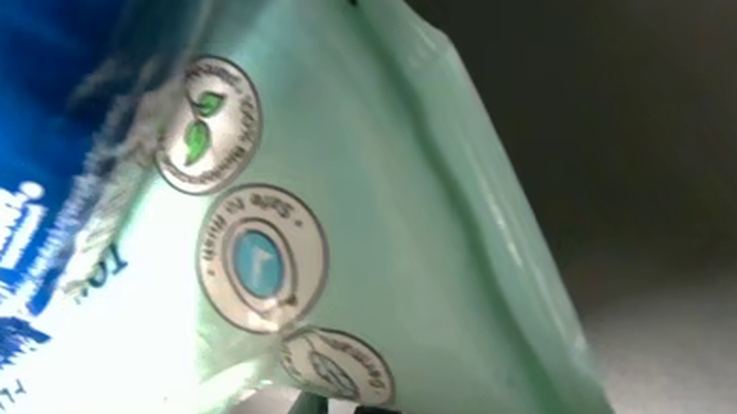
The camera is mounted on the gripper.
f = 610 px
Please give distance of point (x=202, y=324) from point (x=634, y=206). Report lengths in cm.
6.0
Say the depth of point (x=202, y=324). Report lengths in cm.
6.2
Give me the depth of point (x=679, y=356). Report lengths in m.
0.094
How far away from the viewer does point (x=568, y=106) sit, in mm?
82
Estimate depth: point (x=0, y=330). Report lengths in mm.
64
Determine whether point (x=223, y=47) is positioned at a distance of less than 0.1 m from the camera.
Yes
